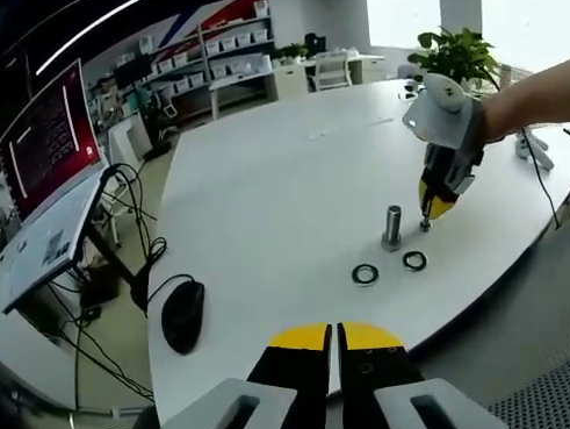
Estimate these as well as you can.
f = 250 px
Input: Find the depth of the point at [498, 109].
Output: 17.2 cm.
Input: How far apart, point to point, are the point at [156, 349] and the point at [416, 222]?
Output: 45.4 cm.
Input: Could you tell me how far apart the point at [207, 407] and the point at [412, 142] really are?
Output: 67.4 cm.
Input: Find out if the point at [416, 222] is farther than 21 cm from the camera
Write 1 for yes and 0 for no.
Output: 1
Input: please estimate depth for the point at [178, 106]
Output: 481.5 cm.
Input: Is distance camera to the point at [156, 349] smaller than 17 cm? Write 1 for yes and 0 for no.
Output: 0
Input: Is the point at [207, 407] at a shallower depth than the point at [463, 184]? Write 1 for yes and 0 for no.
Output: 1
